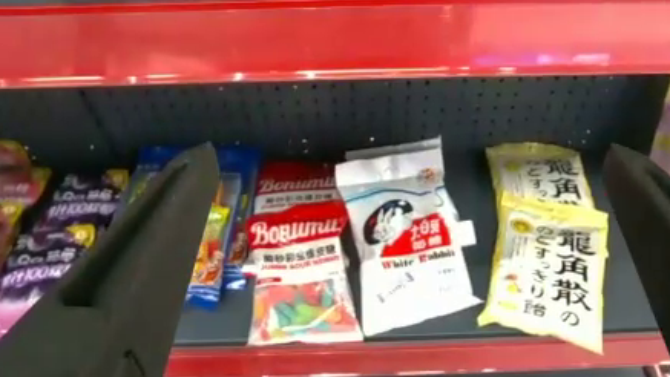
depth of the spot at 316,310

The distance between the lens and the spot at 316,310 is 568 millimeters.

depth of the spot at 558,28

The distance between the lens and the spot at 558,28 is 241 millimeters.

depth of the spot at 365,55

The distance between the lens and the spot at 365,55 is 250 millimeters.

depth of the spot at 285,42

The distance between the lens and the spot at 285,42 is 249 millimeters.

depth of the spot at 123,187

The distance between the lens and the spot at 123,187 is 703 millimeters.

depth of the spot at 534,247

The distance between the lens and the spot at 534,247 is 590 millimeters.

